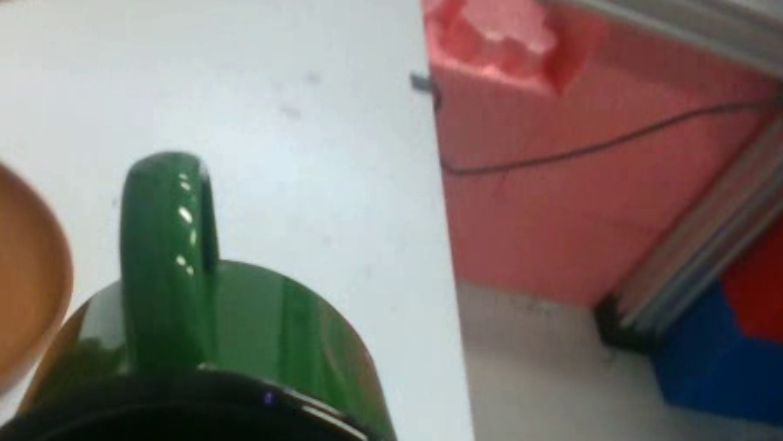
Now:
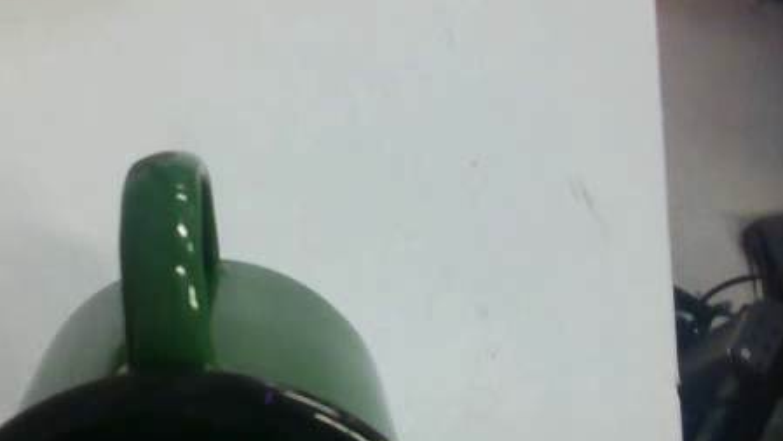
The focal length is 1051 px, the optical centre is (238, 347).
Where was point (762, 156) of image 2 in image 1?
out of view
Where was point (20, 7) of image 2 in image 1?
out of view
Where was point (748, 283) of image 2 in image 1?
out of view
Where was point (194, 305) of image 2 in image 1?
moved
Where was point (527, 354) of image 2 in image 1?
out of view
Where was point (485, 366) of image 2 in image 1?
out of view
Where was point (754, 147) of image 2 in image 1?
out of view
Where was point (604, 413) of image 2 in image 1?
out of view
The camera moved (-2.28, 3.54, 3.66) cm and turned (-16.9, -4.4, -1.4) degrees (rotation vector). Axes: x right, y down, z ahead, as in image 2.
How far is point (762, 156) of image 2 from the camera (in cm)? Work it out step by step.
Match in image 1: out of view, so can't triangulate
Estimated depth ≈ 122.8 cm
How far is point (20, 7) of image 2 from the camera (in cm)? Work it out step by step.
Match in image 1: out of view, so can't triangulate
Estimated depth ≈ 33.5 cm
